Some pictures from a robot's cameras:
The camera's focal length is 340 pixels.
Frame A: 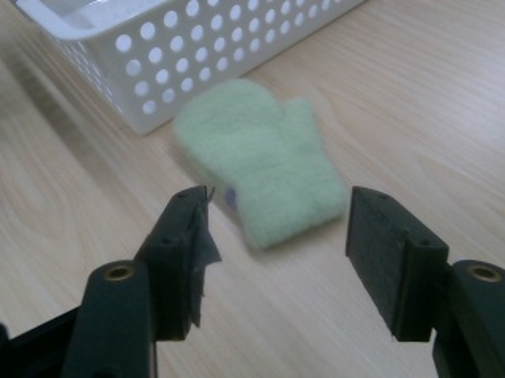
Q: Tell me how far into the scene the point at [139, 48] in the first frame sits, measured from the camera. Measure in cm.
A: 18.7 cm
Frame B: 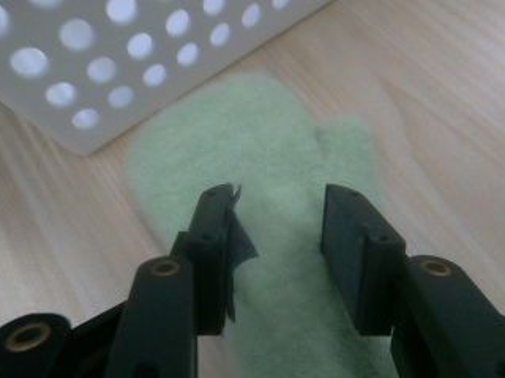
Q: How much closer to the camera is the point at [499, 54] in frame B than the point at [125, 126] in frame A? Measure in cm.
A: 9.6 cm
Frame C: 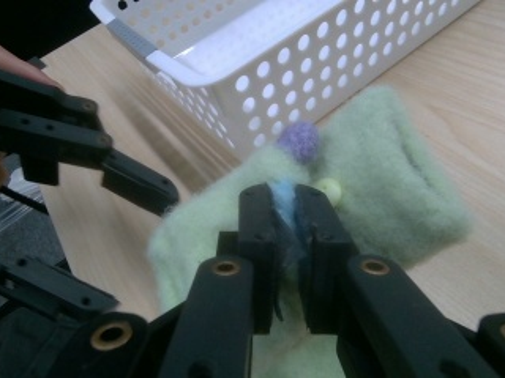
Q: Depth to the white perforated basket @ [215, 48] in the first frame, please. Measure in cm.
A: 22.4 cm
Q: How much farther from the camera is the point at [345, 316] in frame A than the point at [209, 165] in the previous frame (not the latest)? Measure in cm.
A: 3.8 cm
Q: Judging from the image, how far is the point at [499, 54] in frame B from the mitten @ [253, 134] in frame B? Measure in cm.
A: 11.4 cm
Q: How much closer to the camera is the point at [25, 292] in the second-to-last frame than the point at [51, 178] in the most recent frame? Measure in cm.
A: 5.5 cm
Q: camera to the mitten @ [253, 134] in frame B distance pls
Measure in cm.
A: 13.1 cm
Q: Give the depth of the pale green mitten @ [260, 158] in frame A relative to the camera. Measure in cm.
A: 20.1 cm
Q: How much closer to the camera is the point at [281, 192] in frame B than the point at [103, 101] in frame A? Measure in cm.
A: 14.6 cm
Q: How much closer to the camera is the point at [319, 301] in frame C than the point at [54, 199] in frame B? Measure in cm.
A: 6.4 cm
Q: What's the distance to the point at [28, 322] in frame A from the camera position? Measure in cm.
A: 17.4 cm
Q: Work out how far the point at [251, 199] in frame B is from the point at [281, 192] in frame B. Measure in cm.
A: 1.0 cm
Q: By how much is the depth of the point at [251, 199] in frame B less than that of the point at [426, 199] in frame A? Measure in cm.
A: 8.2 cm
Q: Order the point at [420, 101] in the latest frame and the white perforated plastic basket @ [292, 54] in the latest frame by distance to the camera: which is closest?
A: The white perforated plastic basket @ [292, 54] in the latest frame
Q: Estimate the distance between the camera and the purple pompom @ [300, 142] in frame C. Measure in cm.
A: 12.6 cm
